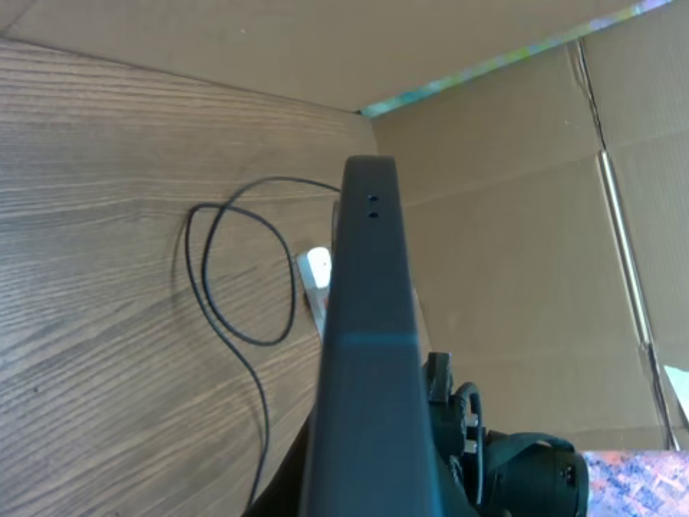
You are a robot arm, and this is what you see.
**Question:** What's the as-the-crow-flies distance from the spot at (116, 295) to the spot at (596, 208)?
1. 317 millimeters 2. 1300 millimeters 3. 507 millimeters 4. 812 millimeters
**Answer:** 4. 812 millimeters

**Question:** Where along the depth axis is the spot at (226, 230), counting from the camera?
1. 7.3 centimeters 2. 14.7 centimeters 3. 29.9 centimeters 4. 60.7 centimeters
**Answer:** 4. 60.7 centimeters

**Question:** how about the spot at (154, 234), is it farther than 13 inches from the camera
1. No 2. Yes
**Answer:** 2. Yes

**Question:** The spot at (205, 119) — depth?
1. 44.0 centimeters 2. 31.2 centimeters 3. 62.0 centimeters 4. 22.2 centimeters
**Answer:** 3. 62.0 centimeters

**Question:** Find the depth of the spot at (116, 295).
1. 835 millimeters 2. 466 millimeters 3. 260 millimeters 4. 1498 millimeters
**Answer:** 2. 466 millimeters

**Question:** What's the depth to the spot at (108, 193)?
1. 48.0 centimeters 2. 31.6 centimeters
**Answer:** 1. 48.0 centimeters

